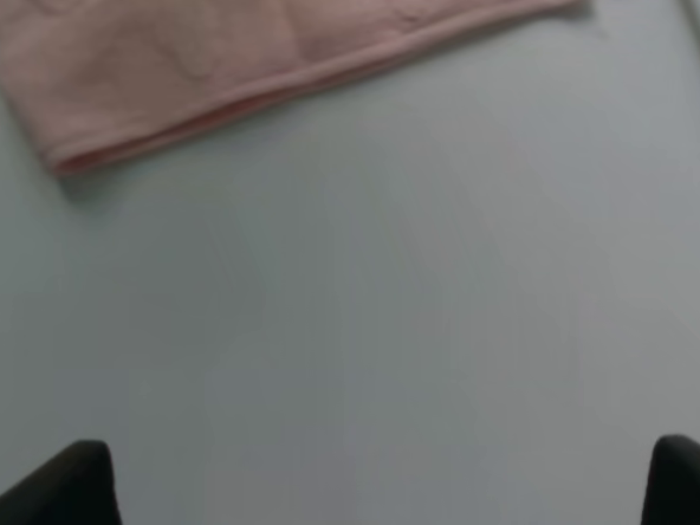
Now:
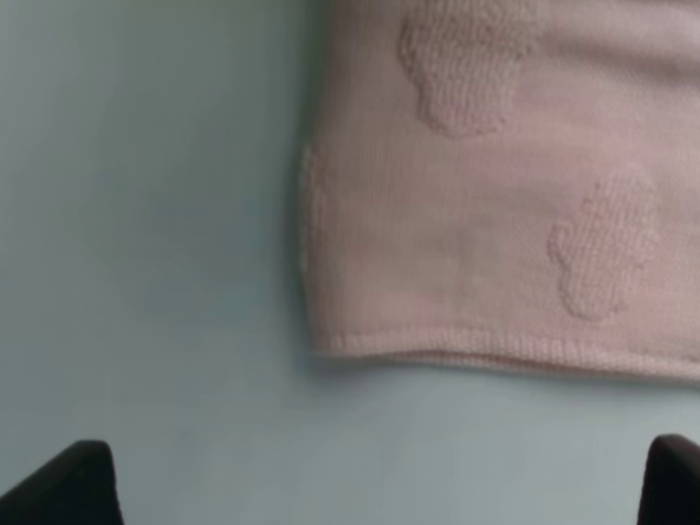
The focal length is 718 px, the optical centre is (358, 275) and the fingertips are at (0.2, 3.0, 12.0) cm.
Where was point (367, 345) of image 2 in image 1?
[71, 150]
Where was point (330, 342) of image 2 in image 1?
[47, 157]
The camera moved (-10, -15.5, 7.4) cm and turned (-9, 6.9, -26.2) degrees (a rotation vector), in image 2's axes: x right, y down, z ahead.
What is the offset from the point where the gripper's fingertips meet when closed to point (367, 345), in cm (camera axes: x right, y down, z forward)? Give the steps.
In image 1: (71, 150)
Lens distortion: small
Without the rotation = (71, 150) rotated by (9, -6.9, 26.2) degrees = (72, -127)
Parallax in y = -127 - 345 = -472 px
Pixels from centre = -127 - 275 = -402 px
Depth = (focal length * move down - pixels from centre * move ahead) / parallax = (718 * (-15.5) - (-402) * 7.4) / (-472) = (-11129 - (-2974.8)) / (-472) = -8154.2 / (-472) = 17.3 cm
Right of the camera = (x - centre x) * depth / focal length = (367 - 358) * 17.3 / 718 = 0.2 cm
Down from the camera = (y - centre y) * depth / focal length = (345 - 275) * 17.3 / 718 = 1.7 cm
From the fingertips = (right, down, depth) - fingertips = (0.2, 1.7, 17.3) - (0.2, 3.0, 12.0) = (0.0, -1.3, 5.3) cm
Would closing now pinch that exact spot? no
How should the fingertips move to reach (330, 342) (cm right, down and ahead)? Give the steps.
In image 1: (47, 157)
Lens distortion: small
Without the rotation = (47, 157) rotated by (9, -6.9, 26.2) degrees = (43, -133)
Parallax in y = -133 - 342 = -475 px
Pixels from centre = -133 - 275 = -408 px
Depth = (focal length * move down - pixels from centre * move ahead) / parallax = (718 * (-15.5) - (-408) * 7.4) / (-475) = (-11129 - (-3019.2)) / (-475) = -8109.8 / (-475) = 17.1 cm
Right of the camera = (x - centre x) * depth / focal length = (330 - 358) * 17.1 / 718 = -0.7 cm
Down from the camera = (y - centre y) * depth / focal length = (342 - 275) * 17.1 / 718 = 1.6 cm
From the fingertips = (right, down, depth) - fingertips = (-0.7, 1.6, 17.1) - (0.2, 3.0, 12.0) = (-0.9, -1.4, 5.1) cm
Would closing now pinch that exact spot? no
